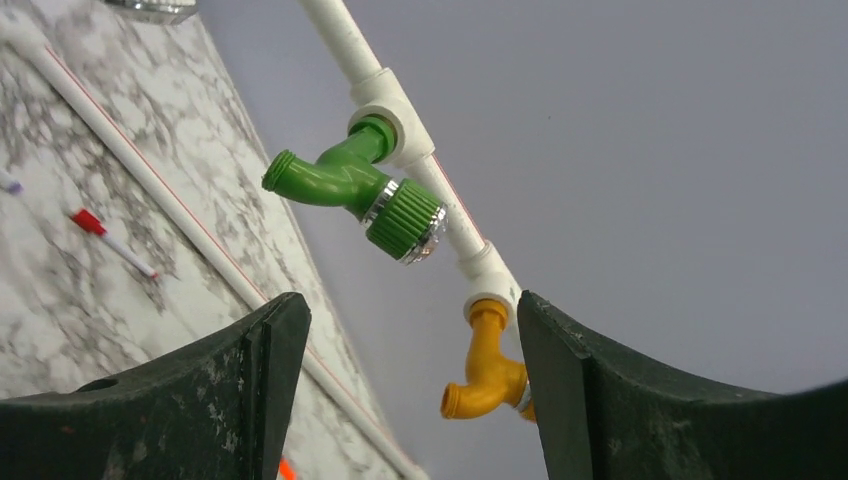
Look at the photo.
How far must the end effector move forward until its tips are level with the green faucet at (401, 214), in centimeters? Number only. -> 5.7
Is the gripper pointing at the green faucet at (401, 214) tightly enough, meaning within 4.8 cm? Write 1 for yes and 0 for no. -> 1
